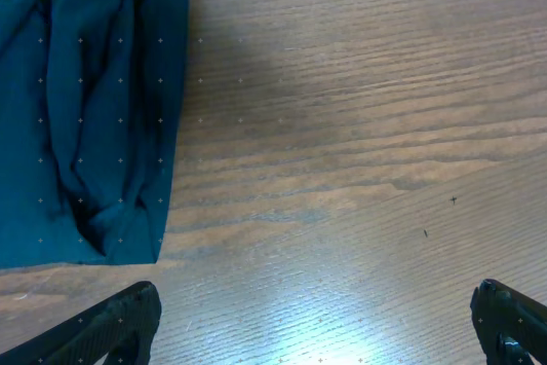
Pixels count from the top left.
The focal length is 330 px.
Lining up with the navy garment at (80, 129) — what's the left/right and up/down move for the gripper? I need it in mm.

123 mm to the left, 20 mm up.

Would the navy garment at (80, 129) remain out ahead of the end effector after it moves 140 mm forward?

No.

